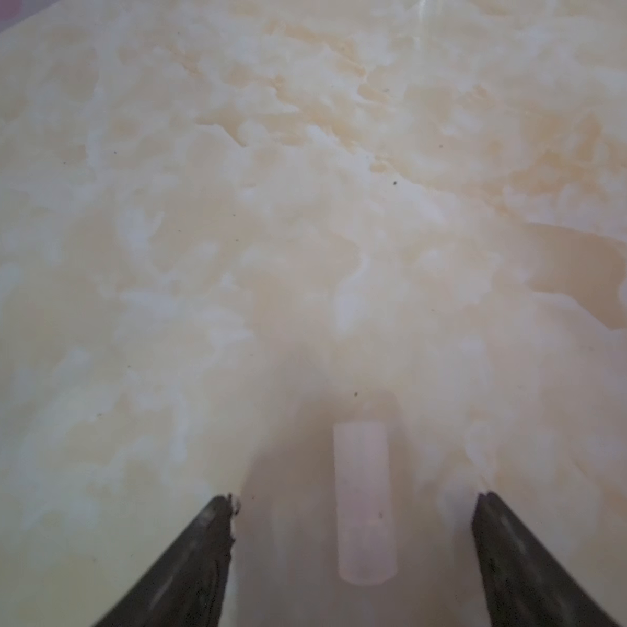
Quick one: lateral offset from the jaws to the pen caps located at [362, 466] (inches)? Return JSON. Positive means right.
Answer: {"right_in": 0.2}
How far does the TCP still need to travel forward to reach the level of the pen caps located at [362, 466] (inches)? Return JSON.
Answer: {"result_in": 0.5}
